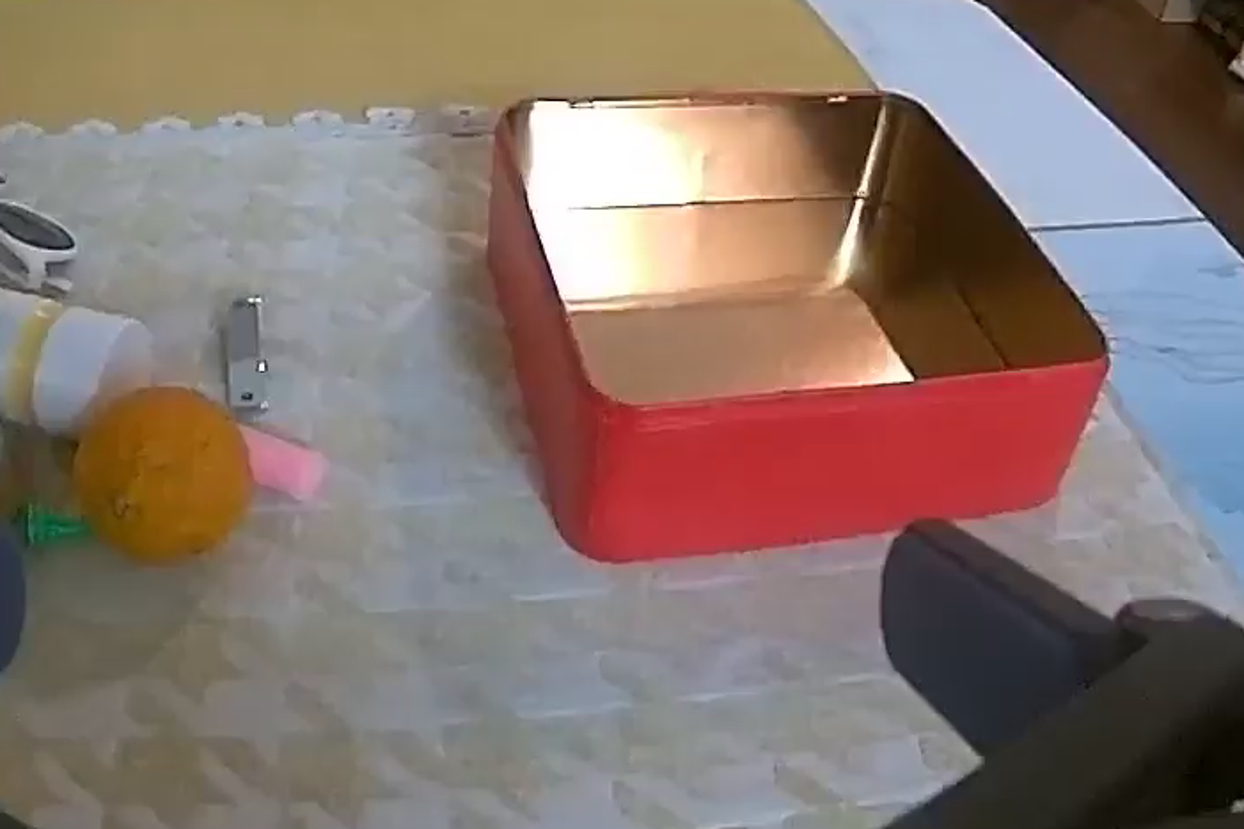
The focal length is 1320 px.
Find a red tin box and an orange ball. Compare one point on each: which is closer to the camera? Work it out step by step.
Red tin box: at (778, 320), depth ≈ 51.6 cm
Orange ball: at (157, 464), depth ≈ 35.9 cm
Compare the depths: 35.9 < 51.6
Answer: orange ball
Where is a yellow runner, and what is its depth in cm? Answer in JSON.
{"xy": [48, 55], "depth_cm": 64.9}
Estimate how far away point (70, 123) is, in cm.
59.7
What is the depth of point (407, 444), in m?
0.434
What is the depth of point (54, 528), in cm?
38.1
